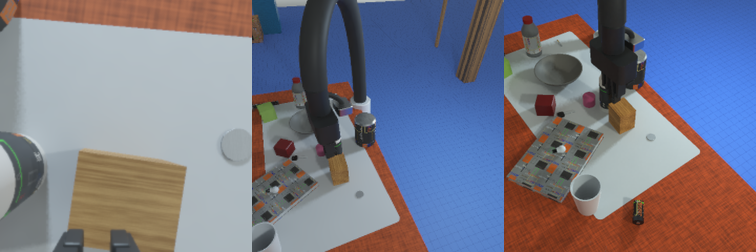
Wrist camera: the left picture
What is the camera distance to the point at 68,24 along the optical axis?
243mm

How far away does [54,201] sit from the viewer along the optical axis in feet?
0.774

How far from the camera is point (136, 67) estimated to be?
9.67 inches

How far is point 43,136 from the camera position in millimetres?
237

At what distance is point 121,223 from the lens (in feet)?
0.557

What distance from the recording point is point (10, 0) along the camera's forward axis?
0.219 metres

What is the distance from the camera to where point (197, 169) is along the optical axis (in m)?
0.246

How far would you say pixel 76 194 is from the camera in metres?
0.168
